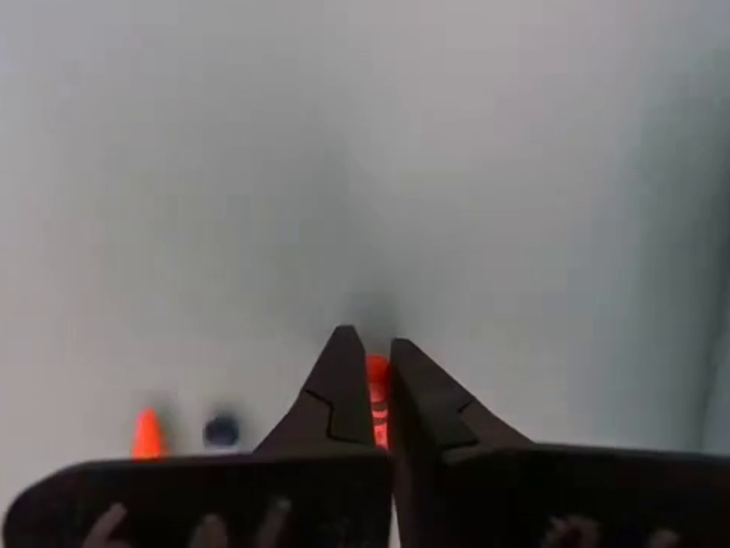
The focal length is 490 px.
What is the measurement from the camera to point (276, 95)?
0.331ft

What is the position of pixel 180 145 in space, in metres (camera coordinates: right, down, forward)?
(-0.039, -0.027, 0.102)

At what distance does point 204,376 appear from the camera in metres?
0.12

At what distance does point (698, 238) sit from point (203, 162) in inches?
4.41

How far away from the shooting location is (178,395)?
0.387ft

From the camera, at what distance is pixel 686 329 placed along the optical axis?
122mm

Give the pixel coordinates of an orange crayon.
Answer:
[376,399]

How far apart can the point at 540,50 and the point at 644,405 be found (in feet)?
0.29

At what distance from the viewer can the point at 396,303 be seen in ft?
0.38

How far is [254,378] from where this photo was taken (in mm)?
118

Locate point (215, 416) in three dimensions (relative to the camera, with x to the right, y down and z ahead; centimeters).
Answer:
(-3.7, 3.5, 12.0)

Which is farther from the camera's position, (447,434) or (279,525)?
(447,434)

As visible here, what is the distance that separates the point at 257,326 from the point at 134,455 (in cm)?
4.8

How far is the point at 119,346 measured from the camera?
0.373 ft

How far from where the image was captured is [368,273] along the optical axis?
113 millimetres

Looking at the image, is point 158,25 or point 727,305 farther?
point 727,305

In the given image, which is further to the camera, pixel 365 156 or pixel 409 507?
pixel 365 156

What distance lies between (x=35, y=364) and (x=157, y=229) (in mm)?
47
